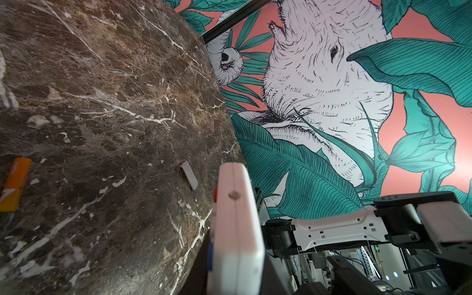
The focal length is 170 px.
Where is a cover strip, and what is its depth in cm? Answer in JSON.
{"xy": [189, 174], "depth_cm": 35.8}
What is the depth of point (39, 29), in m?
0.199
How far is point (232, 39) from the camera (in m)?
0.783
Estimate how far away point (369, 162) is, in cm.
65.1
